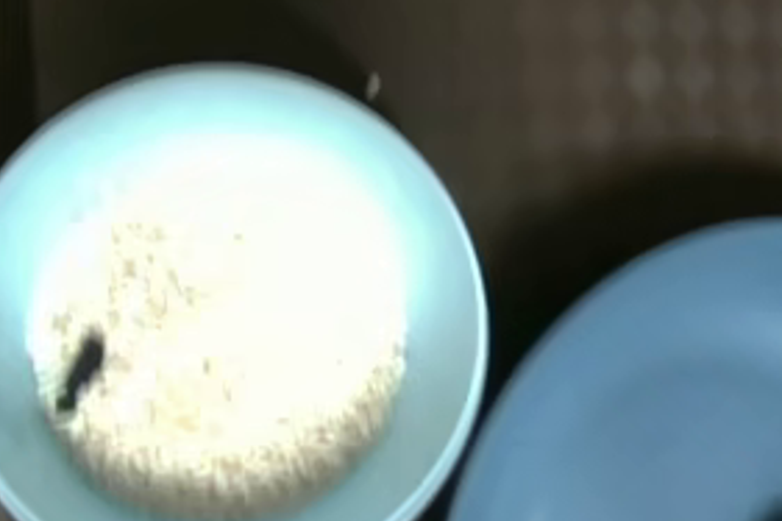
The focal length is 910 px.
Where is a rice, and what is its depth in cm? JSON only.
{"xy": [229, 274], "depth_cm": 23.5}
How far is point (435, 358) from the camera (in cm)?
23.1
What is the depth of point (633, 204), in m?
0.282
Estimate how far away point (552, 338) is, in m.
0.221
